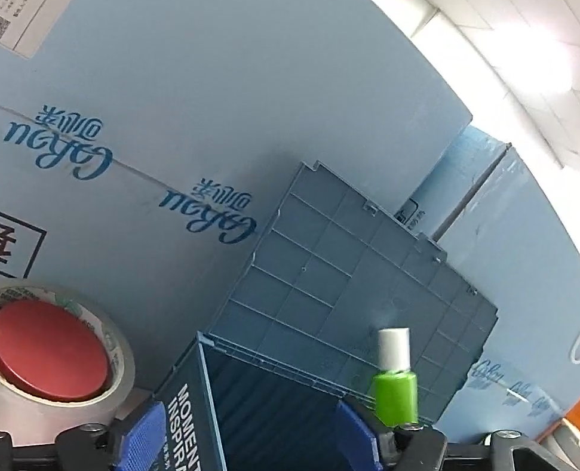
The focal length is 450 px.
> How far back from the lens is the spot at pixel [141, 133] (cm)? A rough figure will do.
20
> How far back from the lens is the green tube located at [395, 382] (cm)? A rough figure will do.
24
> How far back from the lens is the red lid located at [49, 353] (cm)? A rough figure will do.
18
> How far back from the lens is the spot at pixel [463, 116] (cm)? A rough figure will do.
26
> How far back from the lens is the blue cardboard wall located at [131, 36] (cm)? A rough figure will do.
18
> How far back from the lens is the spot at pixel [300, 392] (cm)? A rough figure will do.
24
